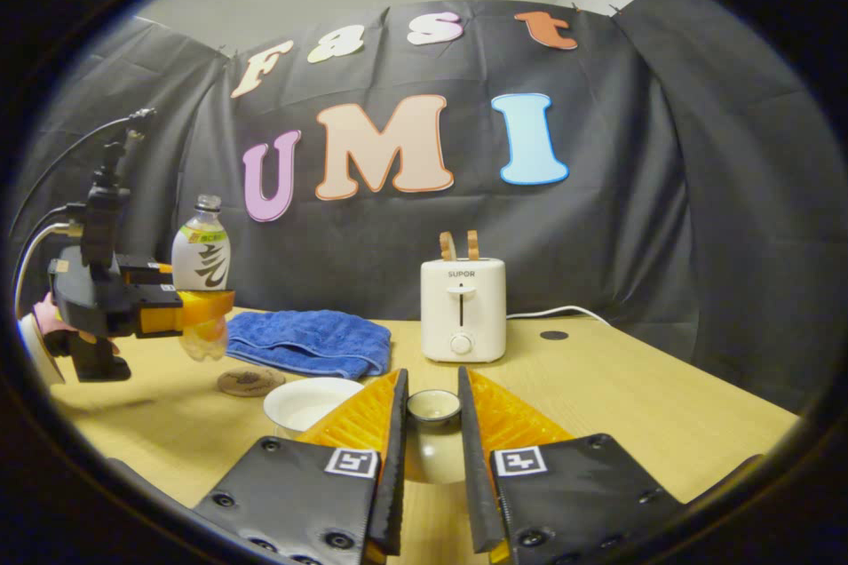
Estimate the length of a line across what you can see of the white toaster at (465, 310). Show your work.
True size ≈ 12.8 cm
Endpoints: (421, 310), (505, 310)
Apparent size = 505 - 421 = 84 px
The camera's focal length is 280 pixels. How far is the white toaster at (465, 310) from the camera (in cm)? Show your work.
Distance from the camera = focal length × true size / apparent size = 280 × 12.8 / 84 = 42.7 cm
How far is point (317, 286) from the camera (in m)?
0.76
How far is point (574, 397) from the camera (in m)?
0.27
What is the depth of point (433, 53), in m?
0.66
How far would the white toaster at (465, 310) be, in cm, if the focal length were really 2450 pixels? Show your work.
Distance from the camera = focal length × true size / apparent size = 2450 × 12.8 / 84 = 373.3 cm
